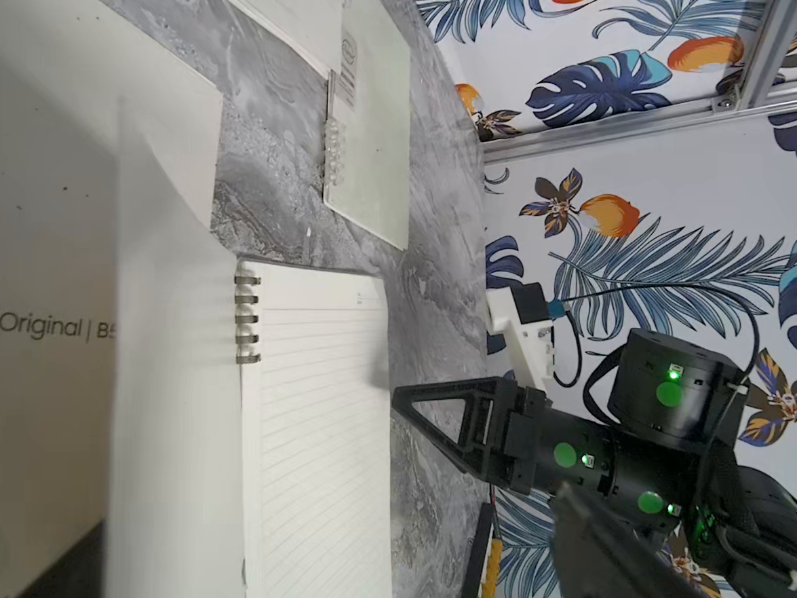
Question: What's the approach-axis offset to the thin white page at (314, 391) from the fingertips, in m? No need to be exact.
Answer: 0.17 m

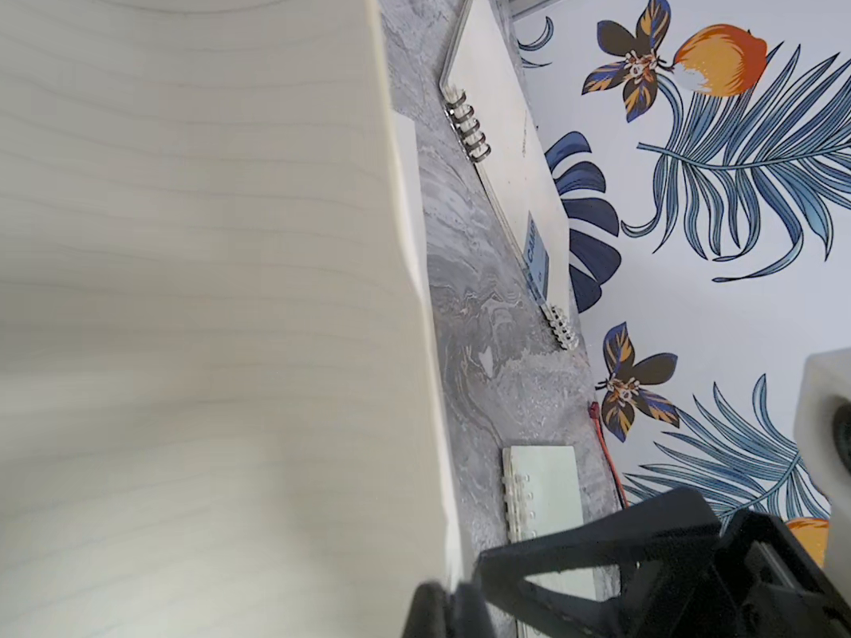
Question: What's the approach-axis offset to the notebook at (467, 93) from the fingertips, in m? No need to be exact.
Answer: 0.32 m

